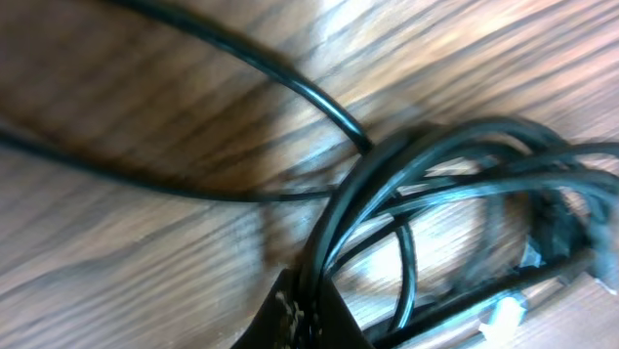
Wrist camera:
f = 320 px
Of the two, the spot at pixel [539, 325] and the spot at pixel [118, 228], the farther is the spot at pixel [539, 325].
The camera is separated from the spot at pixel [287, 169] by 10.6cm.
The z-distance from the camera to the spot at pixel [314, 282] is 9.4cm.
